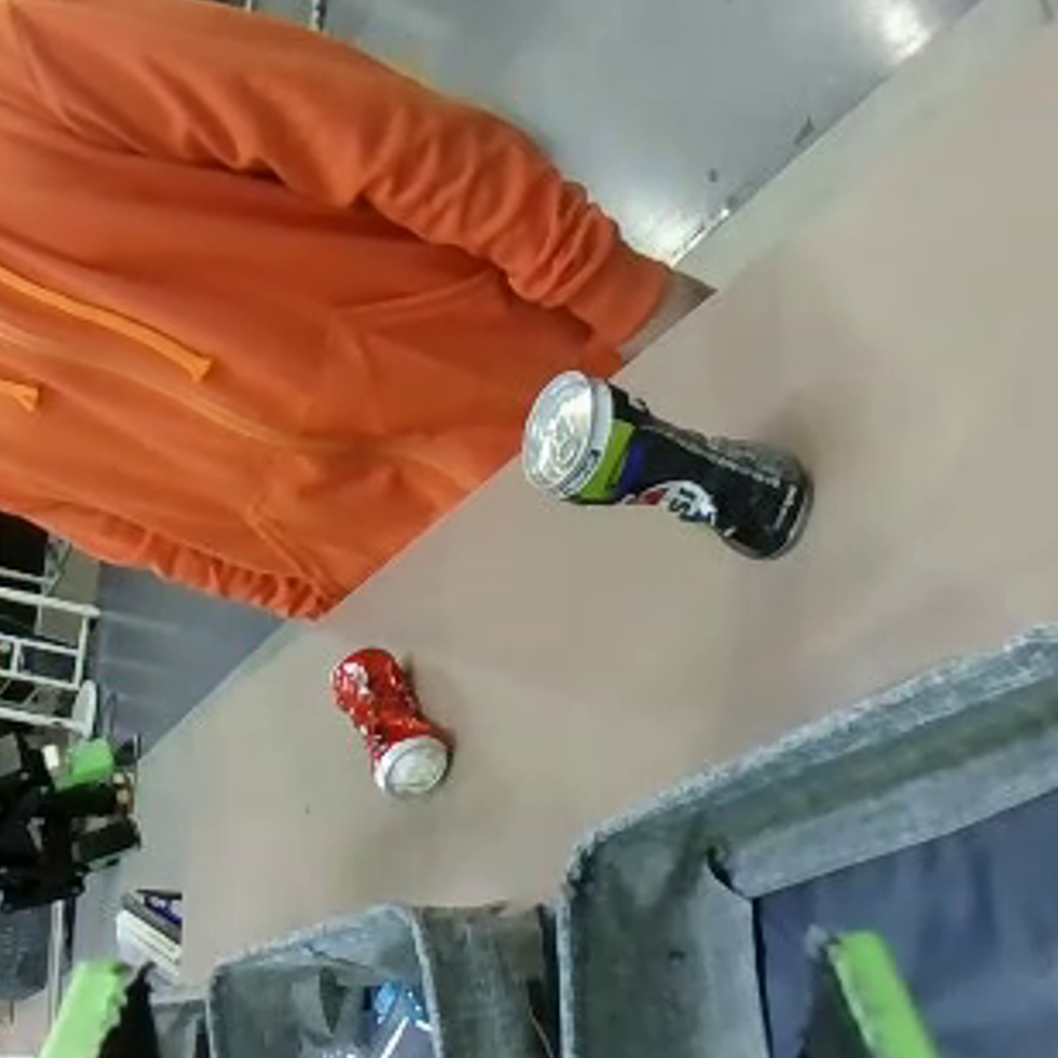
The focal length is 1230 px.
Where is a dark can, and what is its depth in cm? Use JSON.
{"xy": [599, 448], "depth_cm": 51.7}
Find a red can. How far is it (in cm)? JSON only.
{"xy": [407, 750], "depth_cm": 81.4}
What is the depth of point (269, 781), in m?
1.096
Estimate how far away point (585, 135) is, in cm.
271.2
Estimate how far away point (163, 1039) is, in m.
1.103
